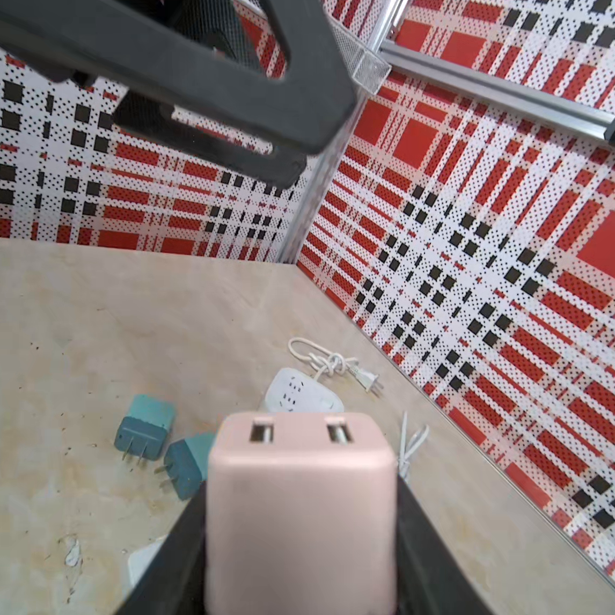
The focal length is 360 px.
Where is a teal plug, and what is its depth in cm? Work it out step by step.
Position in the image: (143, 431)
Endpoints: (121, 421), (166, 438)
Size in pixels = √((166 − 121)² + (438 − 421)²) = 48 px
Actual size ≈ 4.2 cm
Distance from the camera = focal length × actual size / size in pixels = 360 × 4.2 / 48 = 31.5 cm
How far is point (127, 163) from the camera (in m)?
0.591
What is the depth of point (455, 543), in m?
0.407
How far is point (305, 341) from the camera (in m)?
0.605
